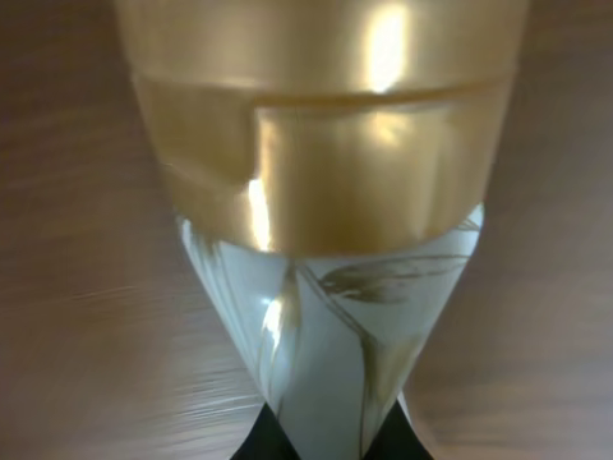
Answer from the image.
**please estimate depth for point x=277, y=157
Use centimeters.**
14.5 centimeters

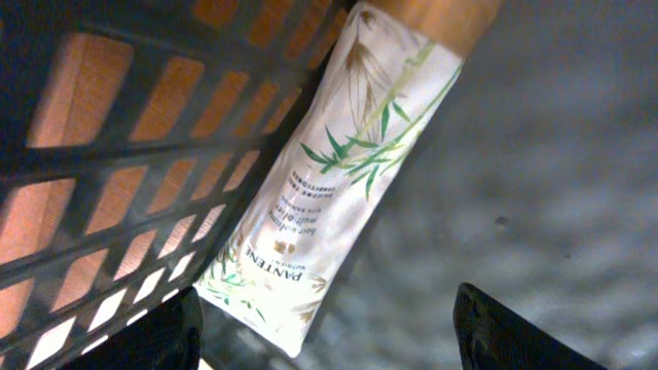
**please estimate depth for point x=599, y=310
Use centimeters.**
16.4 centimeters

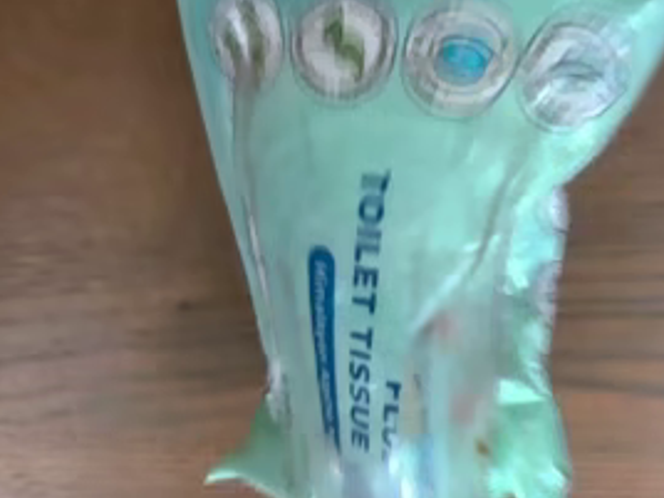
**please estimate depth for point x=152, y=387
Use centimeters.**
18.8 centimeters

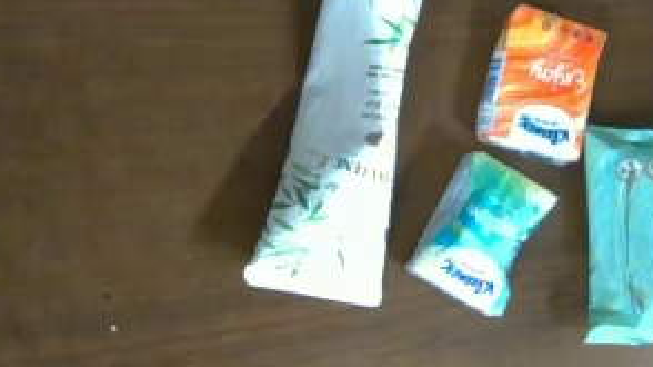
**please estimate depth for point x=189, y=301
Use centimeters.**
37.6 centimeters

